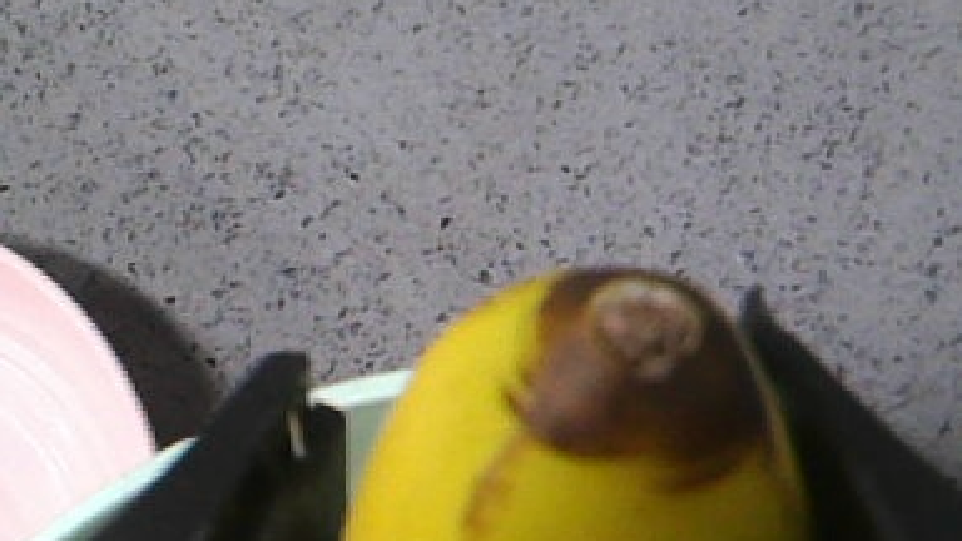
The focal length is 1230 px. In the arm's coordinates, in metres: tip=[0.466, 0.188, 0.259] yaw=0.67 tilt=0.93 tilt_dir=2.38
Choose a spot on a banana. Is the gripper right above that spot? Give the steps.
Banana: at (579, 524)
Spot straight below the gripper: (540, 439)
Error right in the picture ≈ 0.009 m
Error up in the picture ≈ -0.017 m
Picture right, in the arm's axes = (cos(yaw), sin(yaw)) = (cos(0.67), sin(0.67)) = (0.784, 0.621)
Picture up, in the arm's axes = (-sin(yaw), cos(yaw)) = (-0.621, 0.784)
Move = error right · picture right + error up · picture up = 0.009 · (0.784, 0.621) + (-0.017) · (-0.621, 0.784) = (0.018, -0.008) m
New position = tip + move = (0.466, 0.188) + (0.018, -0.008) = (0.484, 0.180) m
Distance to move = √(0.018² + (-0.008)²) = 0.01970 m
Lined up (within 0.02 m)? 0.01970 < 0.02, so yes
